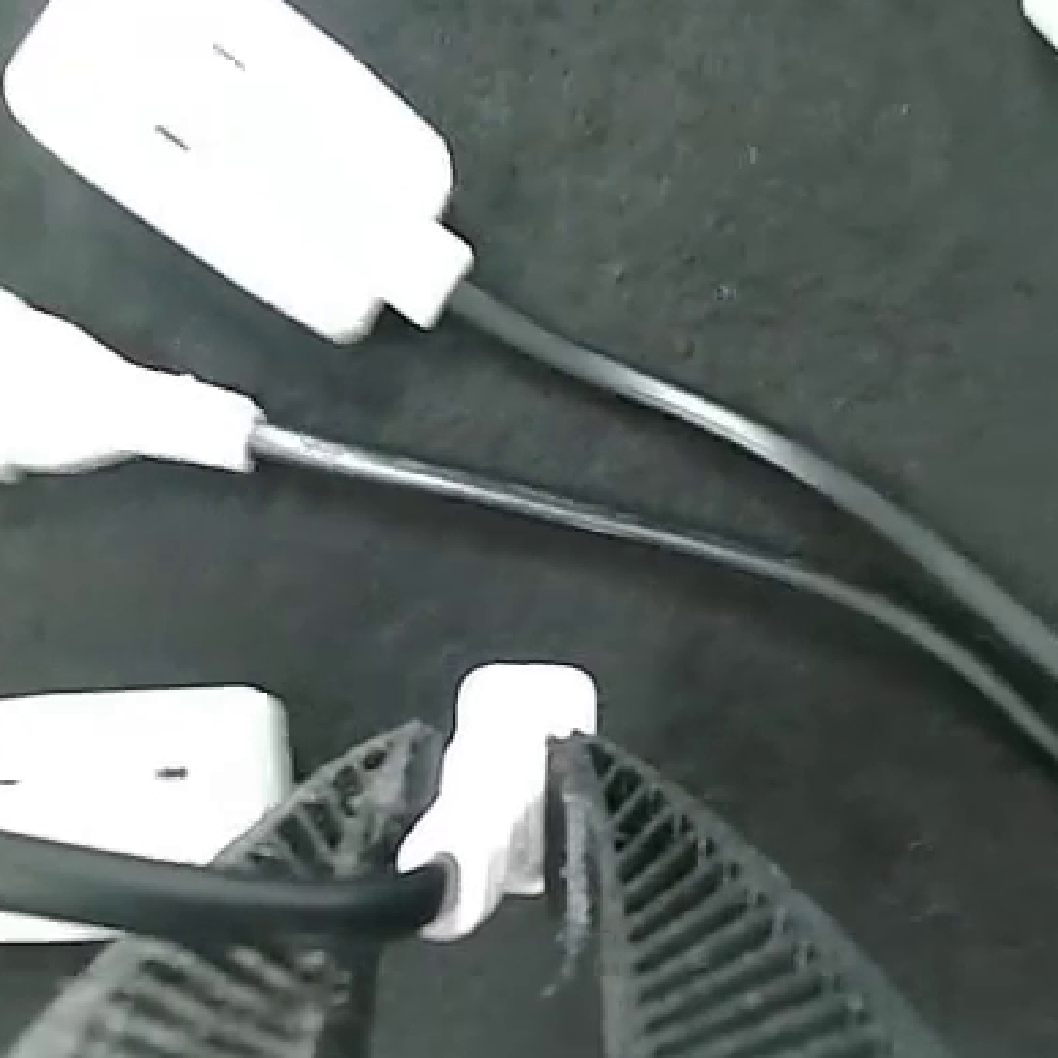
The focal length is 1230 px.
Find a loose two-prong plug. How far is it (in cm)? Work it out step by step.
Location: (42, 410)
Opposite edges: (15, 481), (82, 331)
Apparent span = sqrt((82 - 15)**2 + (481 - 331)**2) = 164 px
Actual span ~ 2.3 cm
Depth = focal length * actual span / apparent span = 1230 * 2.3 / 164 = 17.2 cm
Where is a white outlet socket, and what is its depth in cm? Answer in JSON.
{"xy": [233, 137], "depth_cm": 14.8}
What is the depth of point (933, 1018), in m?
0.168
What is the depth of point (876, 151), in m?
0.166
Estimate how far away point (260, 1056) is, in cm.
8.6
